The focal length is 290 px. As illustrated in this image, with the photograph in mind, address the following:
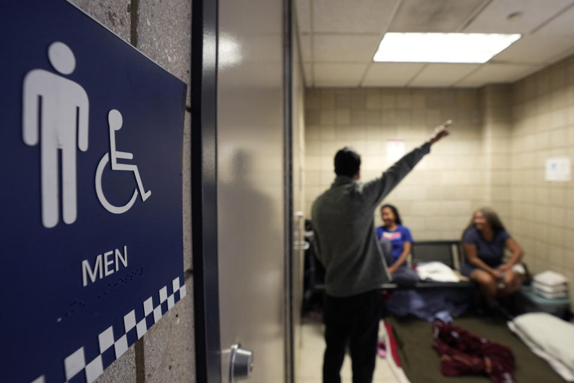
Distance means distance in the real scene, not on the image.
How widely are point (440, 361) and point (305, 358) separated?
97 centimetres

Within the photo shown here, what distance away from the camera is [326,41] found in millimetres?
2264

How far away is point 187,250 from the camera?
0.32 meters

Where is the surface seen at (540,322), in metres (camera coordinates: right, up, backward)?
(1.98, -1.02, -2.23)

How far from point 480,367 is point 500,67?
2681mm

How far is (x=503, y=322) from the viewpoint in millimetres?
2514

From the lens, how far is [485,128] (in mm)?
3404

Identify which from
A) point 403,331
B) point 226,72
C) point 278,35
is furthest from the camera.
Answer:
point 403,331

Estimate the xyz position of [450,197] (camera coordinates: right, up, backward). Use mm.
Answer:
(1970, -68, -3436)

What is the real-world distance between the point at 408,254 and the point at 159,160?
121 inches

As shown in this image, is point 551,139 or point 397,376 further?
point 551,139

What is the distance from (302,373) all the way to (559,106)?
129 inches

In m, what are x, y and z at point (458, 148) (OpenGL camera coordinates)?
(2.07, 0.52, -3.45)

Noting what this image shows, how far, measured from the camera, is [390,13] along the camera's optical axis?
6.05 feet

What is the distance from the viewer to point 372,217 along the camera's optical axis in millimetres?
1485

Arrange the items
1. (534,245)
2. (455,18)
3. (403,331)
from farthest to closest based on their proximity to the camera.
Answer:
(534,245), (403,331), (455,18)

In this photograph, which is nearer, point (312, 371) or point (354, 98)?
point (312, 371)

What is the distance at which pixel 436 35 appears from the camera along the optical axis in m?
2.20

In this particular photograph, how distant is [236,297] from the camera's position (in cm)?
47

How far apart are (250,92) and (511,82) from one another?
12.9ft

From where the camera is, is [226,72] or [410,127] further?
[410,127]

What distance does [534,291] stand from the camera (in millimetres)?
2615

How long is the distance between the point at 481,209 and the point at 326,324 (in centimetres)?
221
